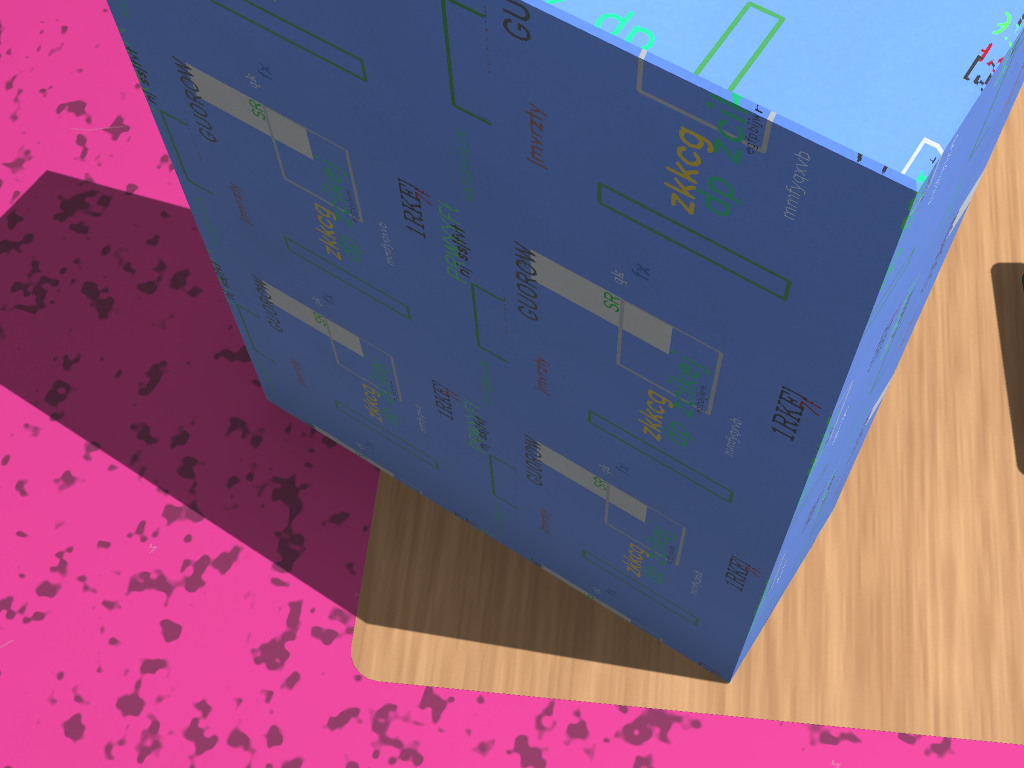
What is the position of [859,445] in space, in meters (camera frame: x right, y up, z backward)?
(0.080, -0.014, -0.326)

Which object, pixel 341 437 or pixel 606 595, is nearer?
pixel 606 595

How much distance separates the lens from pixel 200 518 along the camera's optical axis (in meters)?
0.38

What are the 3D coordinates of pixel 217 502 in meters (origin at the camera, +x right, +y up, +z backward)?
(-0.078, -0.032, -0.378)

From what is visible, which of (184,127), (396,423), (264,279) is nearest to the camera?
(184,127)

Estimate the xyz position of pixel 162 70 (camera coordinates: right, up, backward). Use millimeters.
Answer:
(-64, 58, -262)

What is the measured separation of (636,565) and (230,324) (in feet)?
0.48

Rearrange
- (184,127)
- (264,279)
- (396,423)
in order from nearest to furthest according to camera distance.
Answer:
(184,127) < (264,279) < (396,423)

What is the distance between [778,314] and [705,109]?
0.04 m

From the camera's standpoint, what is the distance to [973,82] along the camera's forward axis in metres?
0.17

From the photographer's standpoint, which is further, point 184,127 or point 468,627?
point 468,627

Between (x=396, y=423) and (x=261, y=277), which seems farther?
(x=396, y=423)

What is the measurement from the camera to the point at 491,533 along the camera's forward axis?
367 millimetres

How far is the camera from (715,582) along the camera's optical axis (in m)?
0.30

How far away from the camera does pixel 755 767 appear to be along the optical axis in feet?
1.12

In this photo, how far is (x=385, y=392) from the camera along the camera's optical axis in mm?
330

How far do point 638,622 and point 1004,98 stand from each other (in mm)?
185

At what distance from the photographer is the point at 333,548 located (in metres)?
0.37

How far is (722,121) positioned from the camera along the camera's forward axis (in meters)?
0.18

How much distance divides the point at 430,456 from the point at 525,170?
0.472ft

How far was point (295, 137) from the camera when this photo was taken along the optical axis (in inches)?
9.89

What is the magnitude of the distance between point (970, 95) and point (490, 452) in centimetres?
16.8

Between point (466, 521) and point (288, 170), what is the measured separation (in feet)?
0.44
